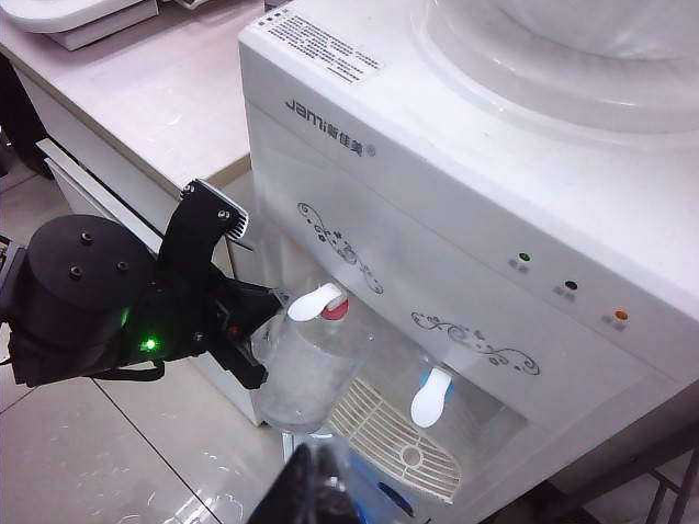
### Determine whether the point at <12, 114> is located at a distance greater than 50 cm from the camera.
yes

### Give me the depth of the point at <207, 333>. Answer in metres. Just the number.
0.367

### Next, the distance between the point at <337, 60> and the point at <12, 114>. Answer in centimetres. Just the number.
141.1

